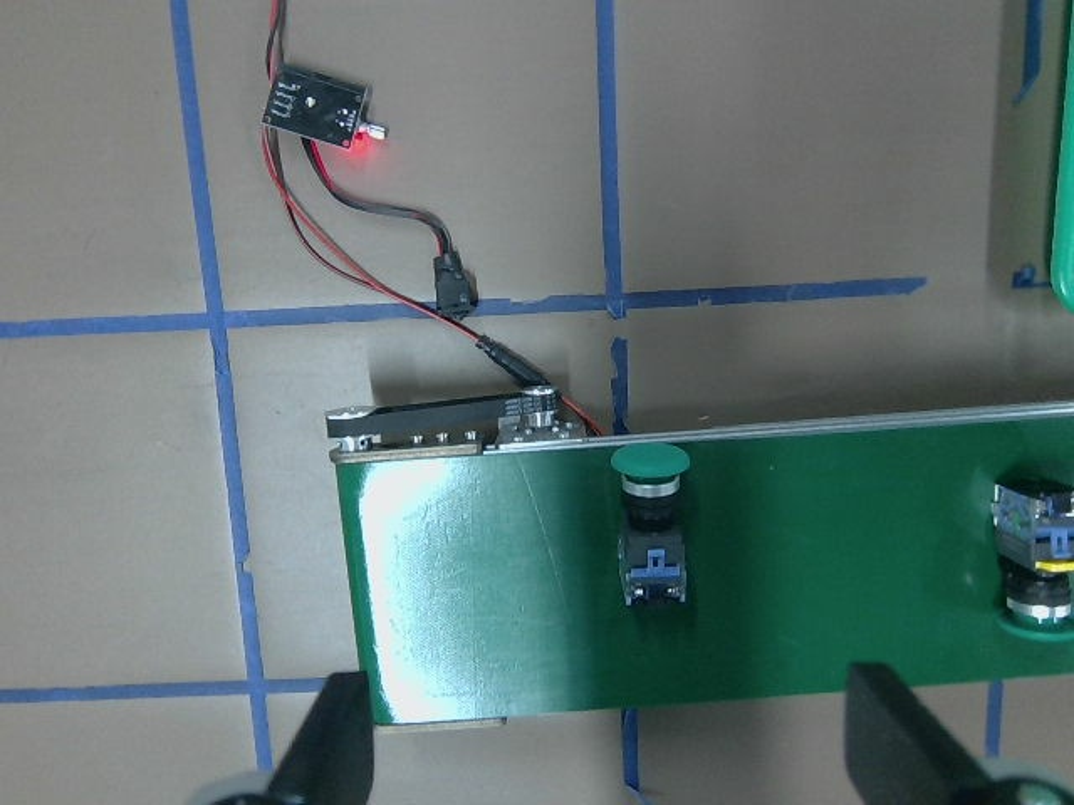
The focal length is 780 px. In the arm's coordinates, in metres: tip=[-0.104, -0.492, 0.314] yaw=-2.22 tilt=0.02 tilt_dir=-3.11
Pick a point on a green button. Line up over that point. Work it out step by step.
Green button: pixel (643, 462)
Where the gripper would land: (563, 454)
Error right in the picture: about 0.041 m
Error up in the picture: about -0.003 m
Picture right, in the arm's axes = (cos(yaw), sin(yaw)) = (cos(-2.22), sin(-2.22)) = (-0.605, -0.797)
Picture up, in the arm's axes = (-sin(yaw), cos(yaw)) = (0.797, -0.605)
Move = error right * picture right + error up * picture up = 0.041 * (-0.605, -0.797) + (-0.003) * (0.797, -0.605) = (-0.027, -0.031) m
New position = tip + move = (-0.104, -0.492) + (-0.027, -0.031) = (-0.131, -0.523) m
Length of the move = sqrt((-0.027)^2 + (-0.031)^2) = 0.041 m
Already lined up (within 0.02 m)? 0.041 >= 0.02, so no
